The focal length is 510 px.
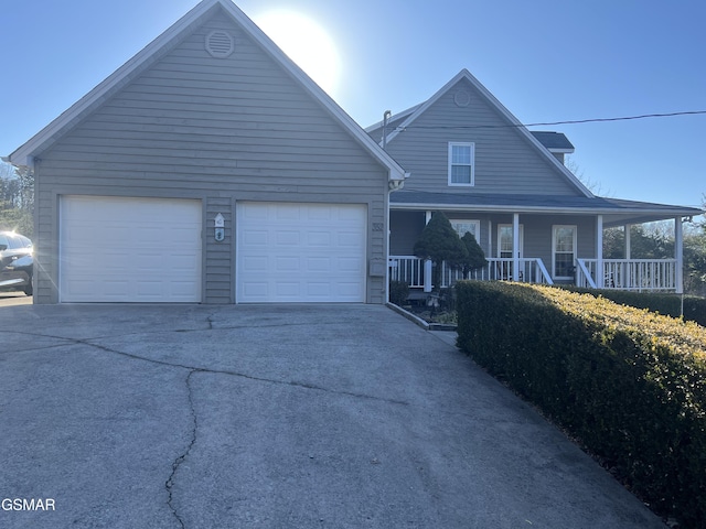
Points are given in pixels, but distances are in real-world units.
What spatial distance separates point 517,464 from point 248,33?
9.97 meters

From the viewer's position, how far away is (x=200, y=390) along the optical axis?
4996 millimetres

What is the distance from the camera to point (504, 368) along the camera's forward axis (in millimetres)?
5848

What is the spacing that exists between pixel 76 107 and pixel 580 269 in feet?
44.9

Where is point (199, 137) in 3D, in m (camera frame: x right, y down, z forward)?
(-3.22, -2.67, 10.63)

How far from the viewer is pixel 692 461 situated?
2.93 meters

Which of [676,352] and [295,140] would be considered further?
[295,140]

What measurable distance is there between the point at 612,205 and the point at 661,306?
5.12 metres

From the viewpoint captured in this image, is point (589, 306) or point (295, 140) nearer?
point (589, 306)

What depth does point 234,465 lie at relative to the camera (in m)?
3.57

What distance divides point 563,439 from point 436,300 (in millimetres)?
7475

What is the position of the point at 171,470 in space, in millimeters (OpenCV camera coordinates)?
(-1237, 1402, 3465)

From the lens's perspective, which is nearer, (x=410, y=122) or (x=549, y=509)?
(x=549, y=509)

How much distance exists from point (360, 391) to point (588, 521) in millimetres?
2471

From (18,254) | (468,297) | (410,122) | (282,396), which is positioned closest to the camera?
(282,396)

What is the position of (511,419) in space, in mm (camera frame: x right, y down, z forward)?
(1517, 1485, 4871)

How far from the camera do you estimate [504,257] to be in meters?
16.3

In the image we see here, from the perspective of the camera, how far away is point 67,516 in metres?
2.92

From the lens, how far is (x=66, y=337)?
278 inches

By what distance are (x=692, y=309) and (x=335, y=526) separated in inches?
423

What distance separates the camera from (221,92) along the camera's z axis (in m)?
10.7

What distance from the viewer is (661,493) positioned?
3293 millimetres

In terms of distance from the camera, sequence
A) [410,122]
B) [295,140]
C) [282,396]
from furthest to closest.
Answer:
[410,122] > [295,140] > [282,396]
